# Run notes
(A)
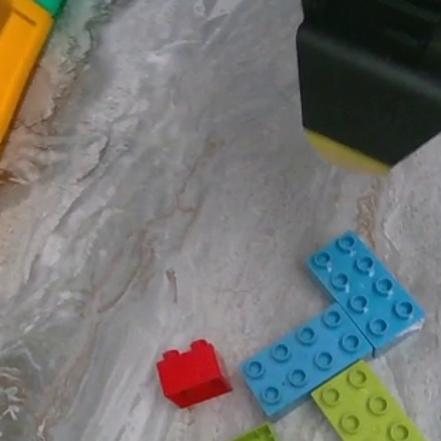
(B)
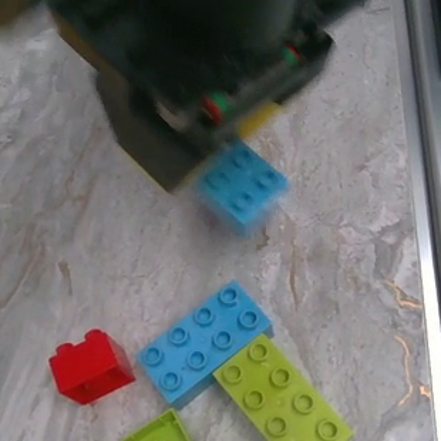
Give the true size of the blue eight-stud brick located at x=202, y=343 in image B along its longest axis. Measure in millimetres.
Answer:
It measures roughly 63 mm.
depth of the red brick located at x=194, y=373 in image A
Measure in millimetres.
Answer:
286 mm or so.
